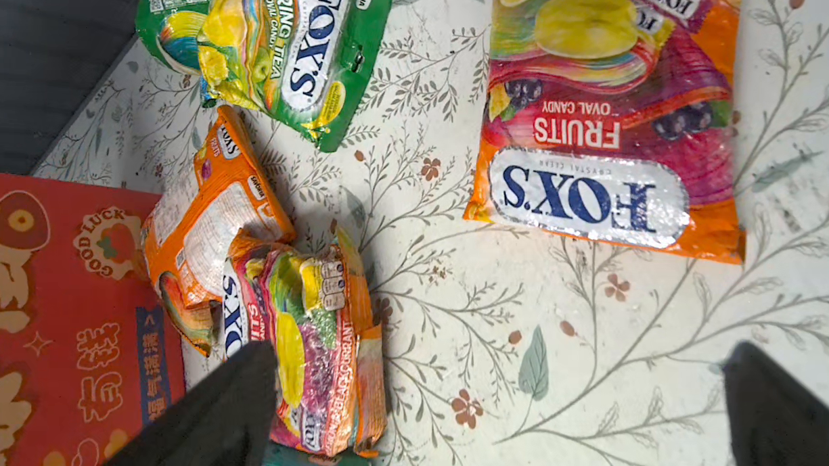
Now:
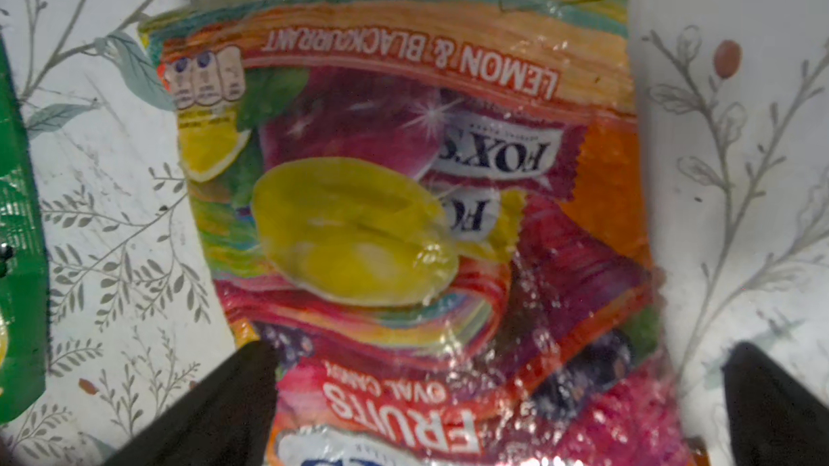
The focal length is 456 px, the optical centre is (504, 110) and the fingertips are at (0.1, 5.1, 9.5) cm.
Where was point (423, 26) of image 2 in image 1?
out of view
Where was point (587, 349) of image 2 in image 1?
[688, 106]
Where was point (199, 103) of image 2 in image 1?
out of view
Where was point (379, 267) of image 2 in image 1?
[597, 39]
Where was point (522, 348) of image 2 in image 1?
[654, 95]
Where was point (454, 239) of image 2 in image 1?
[637, 29]
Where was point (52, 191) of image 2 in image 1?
[391, 37]
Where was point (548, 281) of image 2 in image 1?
[676, 65]
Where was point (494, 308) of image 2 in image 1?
[647, 69]
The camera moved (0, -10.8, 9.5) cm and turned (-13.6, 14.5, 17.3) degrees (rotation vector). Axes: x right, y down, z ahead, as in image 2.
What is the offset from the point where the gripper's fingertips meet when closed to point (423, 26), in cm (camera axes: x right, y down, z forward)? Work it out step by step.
Same point in image 1: out of view, so can't triangulate
Depth ≈ 9.0 cm
Right of the camera ≈ -1.6 cm
Down from the camera ≈ -1.5 cm
Offset = (right, down, depth) - fingertips = (-1.6, -1.5, 9.0) - (0.1, 5.1, 9.5) = (-1.7, -6.6, -0.5) cm
If I closed now, would that point be between the fingertips? no
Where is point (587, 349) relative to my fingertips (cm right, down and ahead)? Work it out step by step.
Same point in image 1: (688, 106)
Lens distortion: small
Corrected for the turn = (688, 106) rotated by (13.6, -14.5, -17.3) degrees = (545, -37)
Shift in y = -37 - 349 = -386 px
Pixels from centre = -37 - 110 = -147 px
Depth = (focal length × move down - pixels from centre × move ahead) / shift = (456 × (-10.8) - (-147) × 9.5) / (-386) = (-4924.8 - (-1396.5)) / (-386) = -3528.3 / (-386) = 9.1 cm
Right of the camera ≈ 1.7 cm
Down from the camera ≈ 4.5 cm
Offset = (right, down, depth) - fingertips = (1.7, 4.5, 9.1) - (0.1, 5.1, 9.5) = (1.6, -0.6, -0.4) cm
If I closed now, would that point be between the fingertips? yes
